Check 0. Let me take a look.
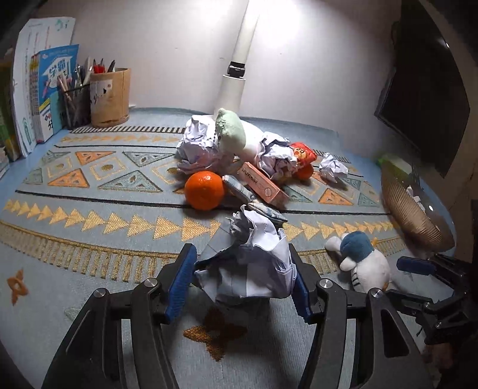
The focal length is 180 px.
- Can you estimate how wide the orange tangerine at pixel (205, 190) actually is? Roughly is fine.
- 0.04 m
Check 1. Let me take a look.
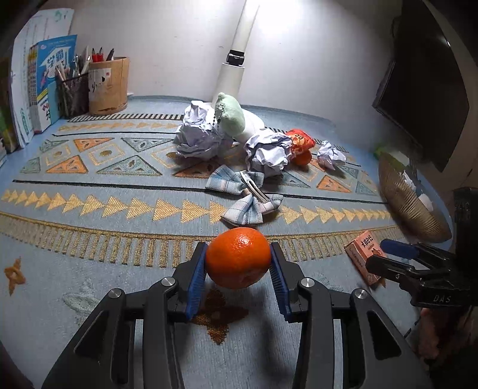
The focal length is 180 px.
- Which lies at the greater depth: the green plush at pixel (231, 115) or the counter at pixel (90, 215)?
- the green plush
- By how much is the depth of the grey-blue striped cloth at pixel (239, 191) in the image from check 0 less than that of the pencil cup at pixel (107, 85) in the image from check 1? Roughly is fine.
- 0.05 m
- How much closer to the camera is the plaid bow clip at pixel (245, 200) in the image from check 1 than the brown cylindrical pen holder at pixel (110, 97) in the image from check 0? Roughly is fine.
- 0.07 m
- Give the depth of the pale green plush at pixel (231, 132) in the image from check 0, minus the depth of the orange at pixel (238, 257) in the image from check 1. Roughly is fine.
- 0.09 m
